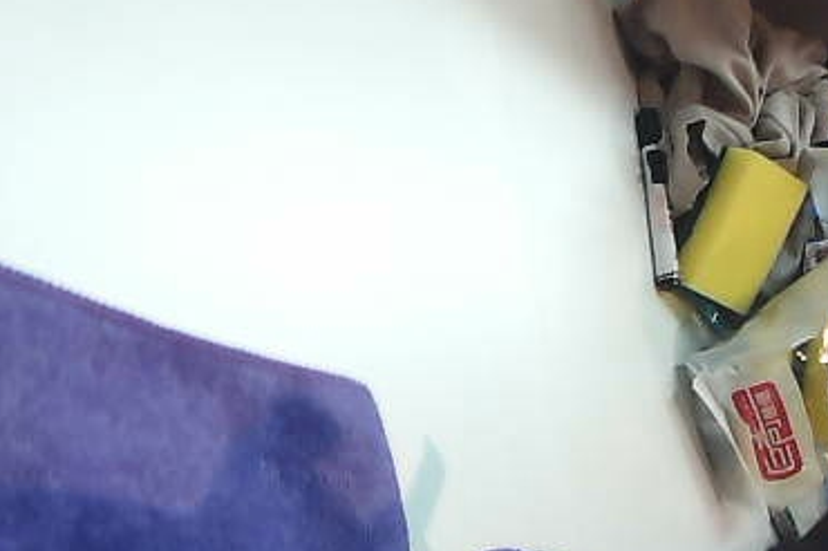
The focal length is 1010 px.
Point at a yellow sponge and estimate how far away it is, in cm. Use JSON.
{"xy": [755, 200], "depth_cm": 70.3}
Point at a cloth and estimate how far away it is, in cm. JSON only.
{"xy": [728, 79], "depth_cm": 72.3}
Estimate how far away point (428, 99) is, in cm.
48.7
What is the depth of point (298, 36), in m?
0.407
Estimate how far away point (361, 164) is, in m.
0.425
